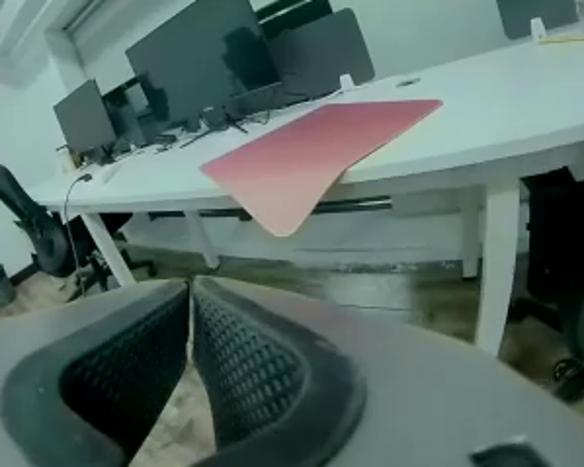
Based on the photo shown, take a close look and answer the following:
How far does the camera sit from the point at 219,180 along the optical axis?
1.954ft

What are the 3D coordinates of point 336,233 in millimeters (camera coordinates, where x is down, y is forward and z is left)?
(3, 1569, -223)

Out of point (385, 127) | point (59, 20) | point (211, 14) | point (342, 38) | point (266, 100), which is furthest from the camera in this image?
point (59, 20)

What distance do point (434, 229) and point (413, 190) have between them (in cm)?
99.0

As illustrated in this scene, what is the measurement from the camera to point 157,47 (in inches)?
33.40

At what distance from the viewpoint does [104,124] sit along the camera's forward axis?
1.248 metres

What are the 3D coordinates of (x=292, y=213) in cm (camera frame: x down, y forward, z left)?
(-2.9, 47.0, 0.0)

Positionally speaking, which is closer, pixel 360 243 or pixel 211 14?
pixel 211 14

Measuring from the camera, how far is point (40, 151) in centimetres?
193.4

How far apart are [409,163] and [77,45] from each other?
231.5 cm

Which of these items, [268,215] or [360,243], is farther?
[360,243]

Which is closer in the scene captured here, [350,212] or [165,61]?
[165,61]

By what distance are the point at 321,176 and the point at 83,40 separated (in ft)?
6.969

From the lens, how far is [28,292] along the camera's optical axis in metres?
1.834

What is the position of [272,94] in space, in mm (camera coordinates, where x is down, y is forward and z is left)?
(-484, 985, 50)

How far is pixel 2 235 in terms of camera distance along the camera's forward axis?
1756 mm

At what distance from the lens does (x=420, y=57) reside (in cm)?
100.9

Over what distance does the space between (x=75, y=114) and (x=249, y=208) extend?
1.535 m

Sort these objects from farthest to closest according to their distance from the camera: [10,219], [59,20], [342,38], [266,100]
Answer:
[10,219], [59,20], [266,100], [342,38]

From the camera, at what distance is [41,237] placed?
46.24 inches

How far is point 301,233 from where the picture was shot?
5.451ft

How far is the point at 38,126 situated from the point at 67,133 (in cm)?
96.0

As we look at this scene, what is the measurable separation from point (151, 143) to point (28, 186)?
1603mm
